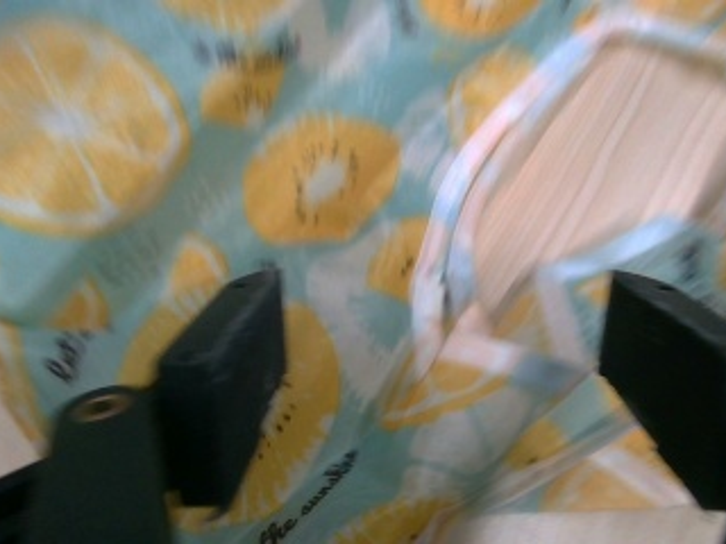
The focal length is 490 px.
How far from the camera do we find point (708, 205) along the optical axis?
16.9 cm

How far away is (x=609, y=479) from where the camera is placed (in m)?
0.13

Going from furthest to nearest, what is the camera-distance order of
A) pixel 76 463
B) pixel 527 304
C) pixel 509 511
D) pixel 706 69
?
pixel 706 69 → pixel 527 304 → pixel 509 511 → pixel 76 463

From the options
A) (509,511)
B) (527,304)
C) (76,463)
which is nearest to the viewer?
(76,463)

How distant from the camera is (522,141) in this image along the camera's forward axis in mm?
175

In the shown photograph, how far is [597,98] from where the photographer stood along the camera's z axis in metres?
0.18

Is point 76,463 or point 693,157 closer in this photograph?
point 76,463

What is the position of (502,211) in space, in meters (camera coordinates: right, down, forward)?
(0.048, -0.021, 0.167)

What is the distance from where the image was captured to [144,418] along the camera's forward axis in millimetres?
64

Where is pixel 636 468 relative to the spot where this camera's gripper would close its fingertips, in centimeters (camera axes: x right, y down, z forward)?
(5.8, 4.7, 1.9)

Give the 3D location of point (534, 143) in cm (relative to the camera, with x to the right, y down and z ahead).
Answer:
(6.3, -4.7, 17.5)

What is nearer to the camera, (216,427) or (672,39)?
(216,427)

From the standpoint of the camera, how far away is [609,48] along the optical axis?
0.622 ft

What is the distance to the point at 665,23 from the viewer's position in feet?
0.64

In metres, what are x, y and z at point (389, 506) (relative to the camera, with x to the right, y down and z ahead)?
(0.007, 0.061, 0.127)

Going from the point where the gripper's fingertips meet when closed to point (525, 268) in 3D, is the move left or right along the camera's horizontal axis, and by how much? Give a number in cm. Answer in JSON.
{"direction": "right", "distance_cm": 3.6}

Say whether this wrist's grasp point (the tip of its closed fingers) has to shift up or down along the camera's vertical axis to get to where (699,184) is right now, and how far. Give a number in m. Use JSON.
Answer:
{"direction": "up", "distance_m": 0.040}

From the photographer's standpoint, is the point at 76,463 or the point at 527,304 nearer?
the point at 76,463

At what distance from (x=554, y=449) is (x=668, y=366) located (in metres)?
0.07

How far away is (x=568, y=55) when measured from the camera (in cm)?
18.7

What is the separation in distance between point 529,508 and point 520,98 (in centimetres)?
13.9

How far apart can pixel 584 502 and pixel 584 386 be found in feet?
0.10

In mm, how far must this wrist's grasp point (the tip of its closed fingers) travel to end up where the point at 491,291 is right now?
51

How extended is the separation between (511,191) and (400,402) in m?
0.08

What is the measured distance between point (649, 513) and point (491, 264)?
0.08 metres

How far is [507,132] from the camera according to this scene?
17.5 centimetres

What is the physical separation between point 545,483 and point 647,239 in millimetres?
91
